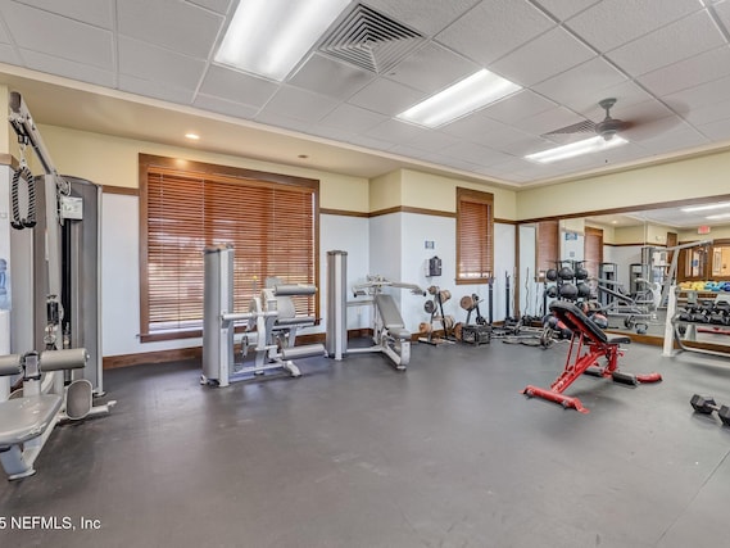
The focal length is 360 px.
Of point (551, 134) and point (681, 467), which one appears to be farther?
point (551, 134)

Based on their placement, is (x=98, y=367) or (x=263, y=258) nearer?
(x=98, y=367)

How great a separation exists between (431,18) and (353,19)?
56 centimetres

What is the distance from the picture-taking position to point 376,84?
3.53 meters

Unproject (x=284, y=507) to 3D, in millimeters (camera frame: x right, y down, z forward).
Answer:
(-433, 1254, 1948)

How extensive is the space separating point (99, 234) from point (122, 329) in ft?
5.52

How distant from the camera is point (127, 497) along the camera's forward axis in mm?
2042

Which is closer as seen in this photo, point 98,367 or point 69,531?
point 69,531

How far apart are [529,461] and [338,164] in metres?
5.00

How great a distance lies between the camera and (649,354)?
17.5 feet

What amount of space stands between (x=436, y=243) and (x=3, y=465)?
597 centimetres

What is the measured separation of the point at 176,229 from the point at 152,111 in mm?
1682

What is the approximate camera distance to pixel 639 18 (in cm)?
254

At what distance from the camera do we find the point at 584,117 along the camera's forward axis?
4.24 m

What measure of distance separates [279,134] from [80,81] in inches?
78.9

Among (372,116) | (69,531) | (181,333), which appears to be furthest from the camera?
(181,333)

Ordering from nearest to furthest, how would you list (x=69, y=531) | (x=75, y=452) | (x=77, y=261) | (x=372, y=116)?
(x=69, y=531)
(x=75, y=452)
(x=77, y=261)
(x=372, y=116)

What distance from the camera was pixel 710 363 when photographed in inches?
187

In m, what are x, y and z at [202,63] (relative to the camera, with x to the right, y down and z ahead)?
(-1.43, -1.86, 3.20)

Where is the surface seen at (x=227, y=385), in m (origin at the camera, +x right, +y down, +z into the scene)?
(-1.52, 1.24, 4.04)

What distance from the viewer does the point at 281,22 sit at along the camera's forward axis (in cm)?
271

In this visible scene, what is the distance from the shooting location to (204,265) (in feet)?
13.7

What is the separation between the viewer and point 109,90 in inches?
143
